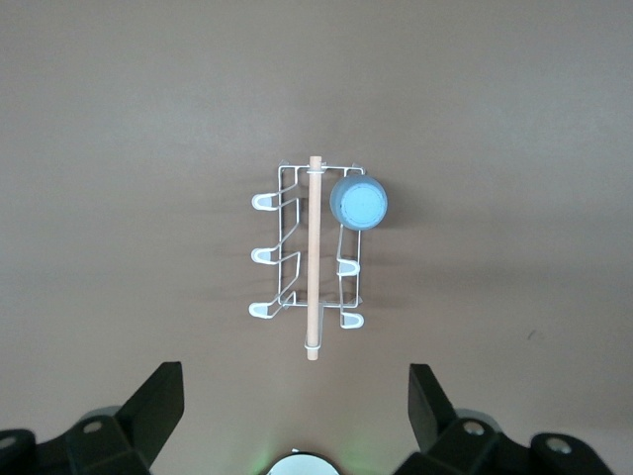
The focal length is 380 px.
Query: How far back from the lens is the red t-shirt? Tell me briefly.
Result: This photo doesn't show any red t-shirt.
Query: Checking: how far is the cup from my camera right now? Tell me briefly.
Result: Approximately 45 cm.
Query: Can the camera see the holder right now?
Result: Yes
